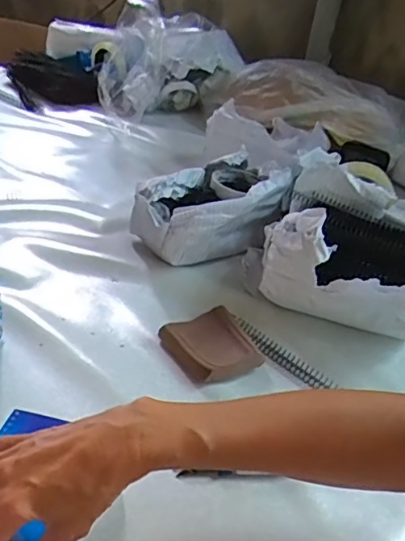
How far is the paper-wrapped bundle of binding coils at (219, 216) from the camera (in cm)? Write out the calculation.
Opposite edges: (129, 231), (294, 180)
Real span: about 23.3 cm
Span in pixels = sqrt((294 - 129)^2 + (231 - 180)^2) = 173 px
Focal length: about 540 px
Depth = focal length * real span / span in pixels = 540 * 23.3 / 173 = 72.7 cm
